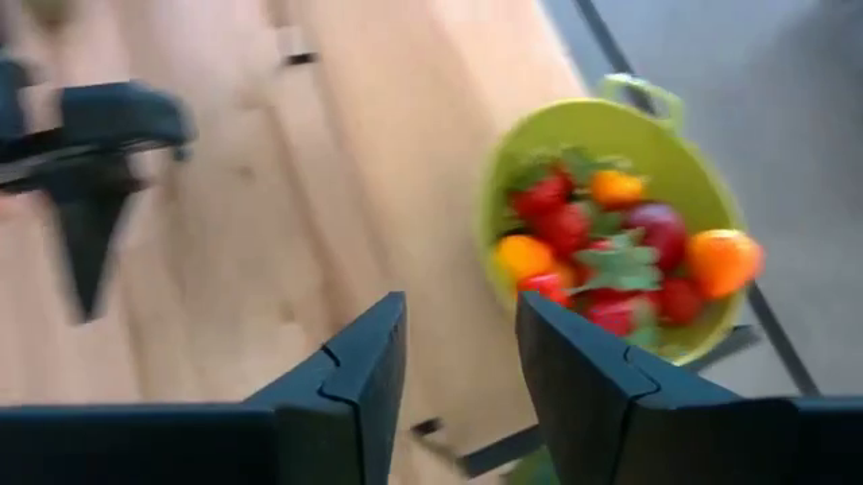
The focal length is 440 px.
Taken left-right from the claw, the orange fruit @ (723, 253) is located 13.8 cm right.
Taken left-right from the claw, the basket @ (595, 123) is located 8.9 cm right.
In the gripper frame, the basket's up/down displacement from the approach line is 2.9 cm up.
The along-axis distance from the fingertips to the orange fruit @ (723, 253) works out to 10.7 cm.
